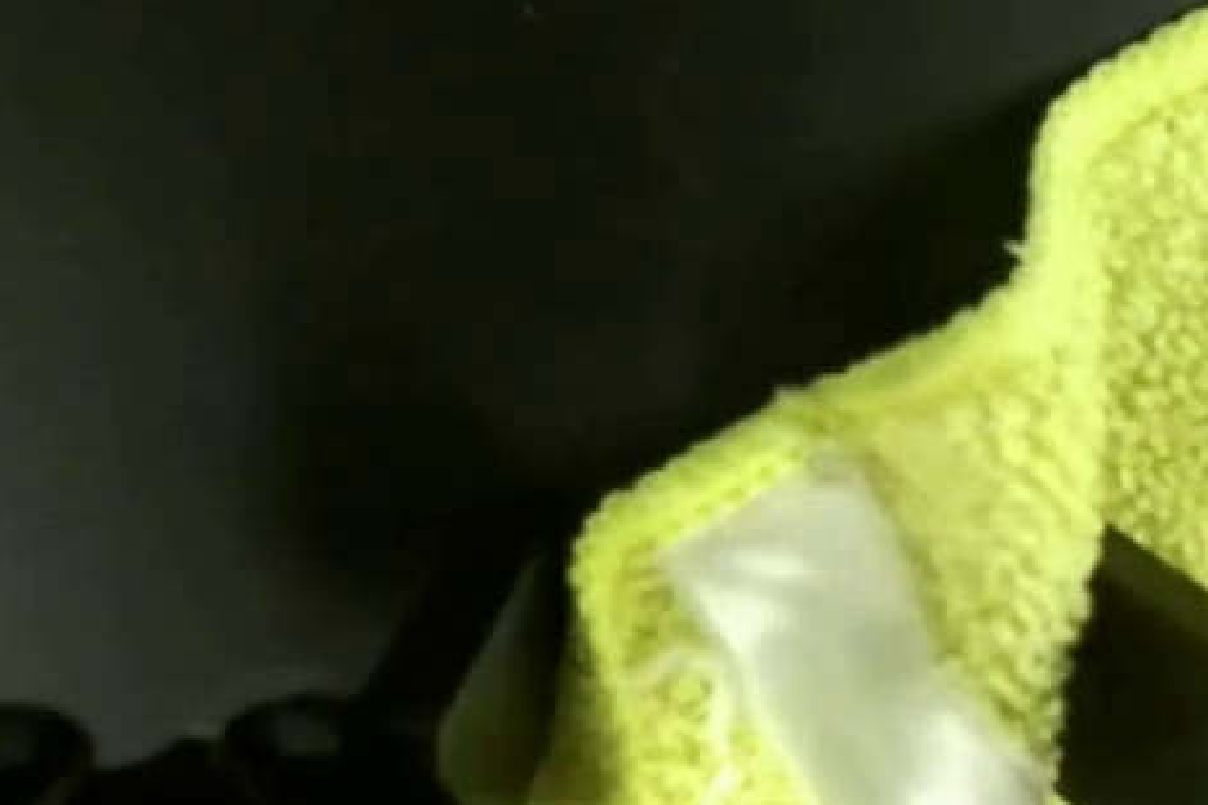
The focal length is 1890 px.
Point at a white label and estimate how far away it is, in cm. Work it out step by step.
Location: (860, 682)
Endpoints: (782, 755), (946, 657)
Apparent size = sqrt((946 - 782)^2 + (755 - 657)^2) = 191 px
True size ≈ 1.5 cm
Depth = focal length * true size / apparent size = 1890 * 1.5 / 191 = 14.8 cm
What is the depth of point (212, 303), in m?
0.158
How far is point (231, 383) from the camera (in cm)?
15.9
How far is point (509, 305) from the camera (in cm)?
15.8
